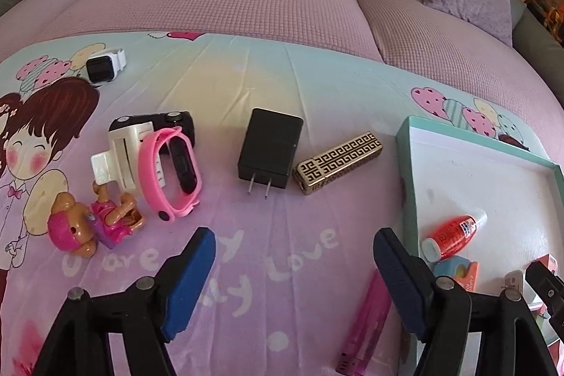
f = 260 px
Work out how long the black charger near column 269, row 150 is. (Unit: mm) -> 57 millimeters
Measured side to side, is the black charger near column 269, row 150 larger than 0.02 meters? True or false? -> True
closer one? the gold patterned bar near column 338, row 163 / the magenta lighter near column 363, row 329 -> The magenta lighter
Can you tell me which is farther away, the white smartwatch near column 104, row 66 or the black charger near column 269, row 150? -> The white smartwatch
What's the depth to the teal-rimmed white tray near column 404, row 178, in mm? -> 203 millimeters
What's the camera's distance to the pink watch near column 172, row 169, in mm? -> 190 millimeters
